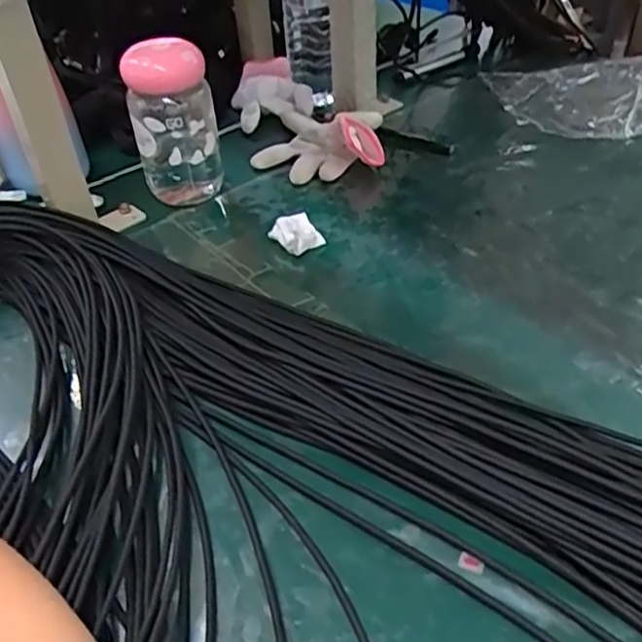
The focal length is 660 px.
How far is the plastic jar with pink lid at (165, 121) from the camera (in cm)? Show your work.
Endpoints: (156, 37), (191, 205)
Real size ≈ 14.9 cm
Size in pixels = √((191 - 156)² + (205 - 37)²) = 172 px
Depth = focal length × real size / size in pixels = 660 × 14.9 / 172 = 57.2 cm
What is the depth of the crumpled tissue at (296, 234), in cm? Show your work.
Endpoints: (279, 217), (305, 252)
Real size ≈ 3.6 cm
Size in pixels = √((305 - 279)² + (252 - 217)²) = 44 px
Depth = focal length × real size / size in pixels = 660 × 3.6 / 44 = 54.0 cm
